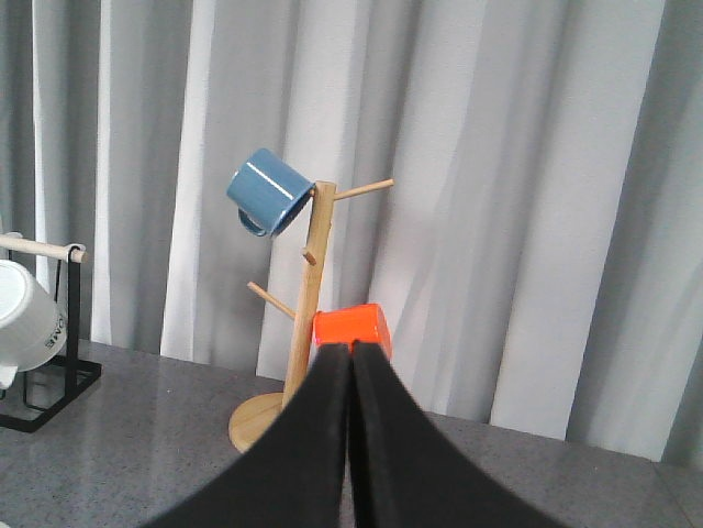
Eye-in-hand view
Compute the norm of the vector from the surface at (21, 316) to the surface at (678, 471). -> 30 inches
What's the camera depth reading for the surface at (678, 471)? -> 26 inches
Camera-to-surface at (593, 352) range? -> 27 inches
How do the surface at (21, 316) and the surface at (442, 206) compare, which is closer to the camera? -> the surface at (21, 316)
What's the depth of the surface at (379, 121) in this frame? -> 26 inches
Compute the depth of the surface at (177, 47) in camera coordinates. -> 26 inches
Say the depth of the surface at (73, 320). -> 24 inches
